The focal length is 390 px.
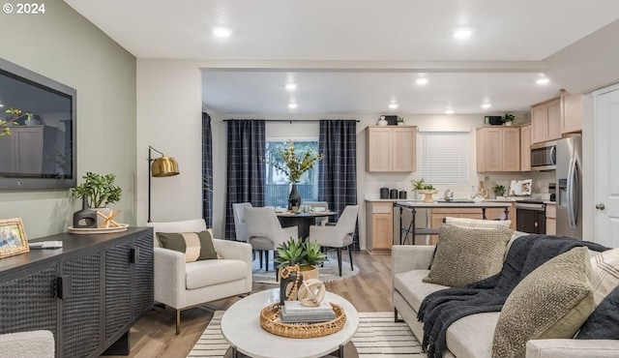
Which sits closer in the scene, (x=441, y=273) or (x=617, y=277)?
(x=617, y=277)

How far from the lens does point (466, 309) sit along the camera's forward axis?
6.72 ft

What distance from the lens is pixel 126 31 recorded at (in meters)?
3.35

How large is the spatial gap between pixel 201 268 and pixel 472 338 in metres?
2.17

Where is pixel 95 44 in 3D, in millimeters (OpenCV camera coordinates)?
(-1785, -1124, 3230)

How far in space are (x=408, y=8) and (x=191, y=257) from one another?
107 inches

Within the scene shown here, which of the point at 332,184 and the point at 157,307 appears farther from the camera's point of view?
the point at 332,184

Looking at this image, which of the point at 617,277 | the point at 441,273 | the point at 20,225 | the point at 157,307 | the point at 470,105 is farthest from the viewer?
the point at 470,105

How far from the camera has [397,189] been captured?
7332mm

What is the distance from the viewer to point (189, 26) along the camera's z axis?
323 centimetres

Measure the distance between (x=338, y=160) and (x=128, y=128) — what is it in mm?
4065

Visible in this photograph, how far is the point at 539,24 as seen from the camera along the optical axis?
3.22 metres

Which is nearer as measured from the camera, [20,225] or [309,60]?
[20,225]

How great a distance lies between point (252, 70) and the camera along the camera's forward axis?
4180 mm

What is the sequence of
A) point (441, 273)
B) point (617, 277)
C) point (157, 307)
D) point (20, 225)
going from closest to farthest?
1. point (617, 277)
2. point (20, 225)
3. point (441, 273)
4. point (157, 307)

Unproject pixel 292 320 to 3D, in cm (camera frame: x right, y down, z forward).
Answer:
(-8, 71, 195)

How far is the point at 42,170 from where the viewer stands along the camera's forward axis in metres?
2.49

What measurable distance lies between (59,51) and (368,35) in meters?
2.43

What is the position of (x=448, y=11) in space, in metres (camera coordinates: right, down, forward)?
(1.05, -1.27, 2.94)

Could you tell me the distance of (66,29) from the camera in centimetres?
281

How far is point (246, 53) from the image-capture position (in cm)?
391

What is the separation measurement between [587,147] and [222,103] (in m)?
5.02

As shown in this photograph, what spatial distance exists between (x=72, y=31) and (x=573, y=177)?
539cm
